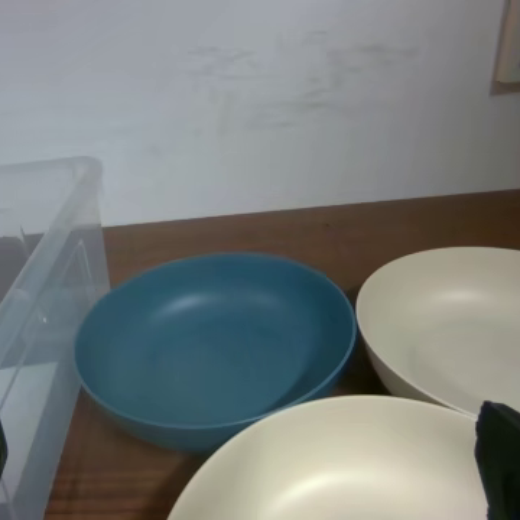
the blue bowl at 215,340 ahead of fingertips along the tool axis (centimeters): 25.9
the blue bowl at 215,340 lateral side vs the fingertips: left
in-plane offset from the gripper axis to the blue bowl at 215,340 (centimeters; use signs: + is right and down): -1.3, 15.5
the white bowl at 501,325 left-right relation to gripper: right
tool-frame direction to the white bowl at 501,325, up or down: down
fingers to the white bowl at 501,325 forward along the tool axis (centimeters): 25.0
